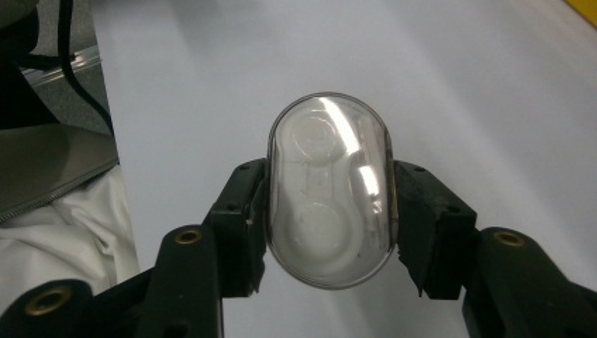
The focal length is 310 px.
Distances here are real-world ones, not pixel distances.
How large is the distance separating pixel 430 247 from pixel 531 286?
0.022m

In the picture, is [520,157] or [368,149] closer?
[368,149]

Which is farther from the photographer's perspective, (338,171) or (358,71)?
(358,71)

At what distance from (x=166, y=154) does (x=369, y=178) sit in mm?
184

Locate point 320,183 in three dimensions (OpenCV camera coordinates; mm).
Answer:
(6, 4, 85)

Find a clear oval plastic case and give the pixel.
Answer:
(328, 190)

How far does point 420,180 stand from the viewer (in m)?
0.085

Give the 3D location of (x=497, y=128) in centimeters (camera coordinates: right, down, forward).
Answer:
(13.6, -2.7, 20.8)

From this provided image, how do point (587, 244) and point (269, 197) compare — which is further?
point (587, 244)

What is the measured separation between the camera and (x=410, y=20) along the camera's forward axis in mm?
251

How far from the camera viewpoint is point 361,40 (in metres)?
0.248

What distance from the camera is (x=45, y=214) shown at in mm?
287

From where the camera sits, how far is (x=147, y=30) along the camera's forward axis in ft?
0.910

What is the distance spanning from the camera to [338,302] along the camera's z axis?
179 millimetres

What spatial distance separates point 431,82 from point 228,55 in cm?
16.3

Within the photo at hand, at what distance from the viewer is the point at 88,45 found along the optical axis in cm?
122.3

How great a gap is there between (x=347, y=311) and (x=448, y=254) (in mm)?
122

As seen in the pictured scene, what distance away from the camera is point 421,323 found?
170 millimetres
